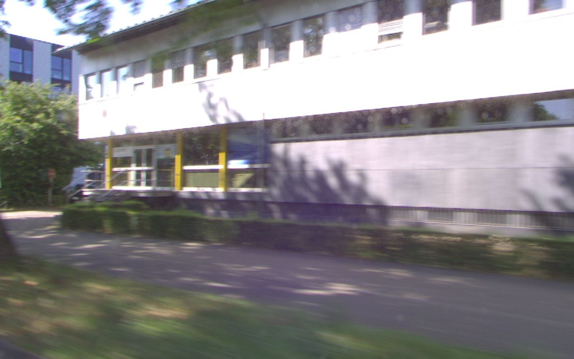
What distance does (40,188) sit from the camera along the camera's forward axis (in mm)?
29755

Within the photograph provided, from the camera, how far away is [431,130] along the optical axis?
1293 cm

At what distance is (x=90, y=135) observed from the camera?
24.5 m

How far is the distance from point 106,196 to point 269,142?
27.1 feet

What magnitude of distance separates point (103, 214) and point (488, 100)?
12488 millimetres

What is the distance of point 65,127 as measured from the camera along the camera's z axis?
28.6 meters

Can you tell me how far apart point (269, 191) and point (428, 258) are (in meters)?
9.68

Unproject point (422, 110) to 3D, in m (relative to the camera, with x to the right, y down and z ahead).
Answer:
(4.32, -2.12, 13.12)

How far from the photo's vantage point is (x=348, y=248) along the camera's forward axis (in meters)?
8.99

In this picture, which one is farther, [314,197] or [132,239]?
[314,197]

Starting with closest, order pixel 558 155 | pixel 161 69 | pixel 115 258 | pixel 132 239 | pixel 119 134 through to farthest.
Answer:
1. pixel 161 69
2. pixel 115 258
3. pixel 558 155
4. pixel 132 239
5. pixel 119 134

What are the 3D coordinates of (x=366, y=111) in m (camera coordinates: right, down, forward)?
(2.70, -2.20, 14.10)

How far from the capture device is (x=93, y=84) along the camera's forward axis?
82.8 feet

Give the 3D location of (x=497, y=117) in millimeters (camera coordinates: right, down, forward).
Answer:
(7459, -2101, 14407)

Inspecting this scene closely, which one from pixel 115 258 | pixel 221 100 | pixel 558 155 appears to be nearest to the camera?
pixel 115 258

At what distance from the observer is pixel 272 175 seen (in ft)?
55.2

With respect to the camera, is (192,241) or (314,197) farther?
(314,197)

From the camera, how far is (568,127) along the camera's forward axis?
10526 millimetres

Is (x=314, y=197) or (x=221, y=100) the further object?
(x=221, y=100)

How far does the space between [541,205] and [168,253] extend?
9.67 m

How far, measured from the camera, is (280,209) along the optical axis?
16.9 m

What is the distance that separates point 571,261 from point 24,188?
103ft

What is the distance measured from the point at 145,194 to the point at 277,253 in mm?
12415
